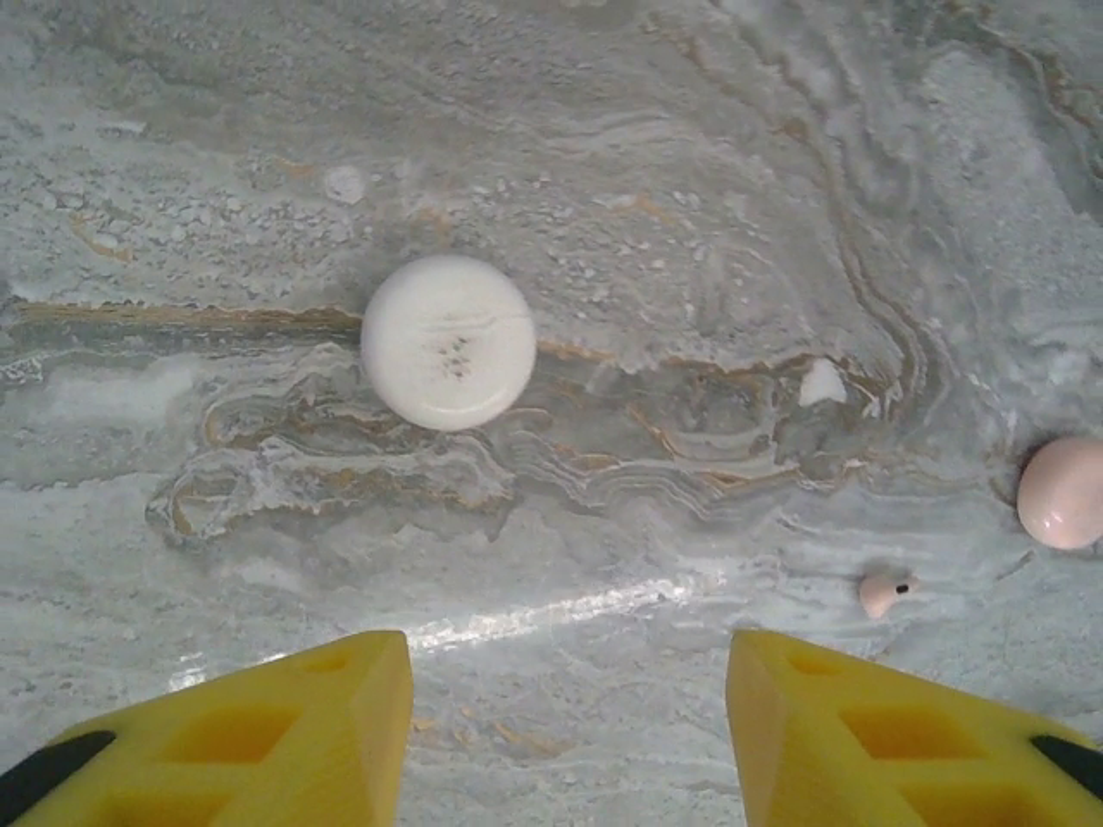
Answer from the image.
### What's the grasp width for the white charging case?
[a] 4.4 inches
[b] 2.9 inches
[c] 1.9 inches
[c] 1.9 inches

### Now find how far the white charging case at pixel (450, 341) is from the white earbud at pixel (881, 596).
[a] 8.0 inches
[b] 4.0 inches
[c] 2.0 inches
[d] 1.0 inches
[a] 8.0 inches

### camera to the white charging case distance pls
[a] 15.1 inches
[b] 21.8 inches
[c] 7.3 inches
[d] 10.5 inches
[c] 7.3 inches

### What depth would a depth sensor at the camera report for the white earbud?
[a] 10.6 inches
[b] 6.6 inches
[a] 10.6 inches

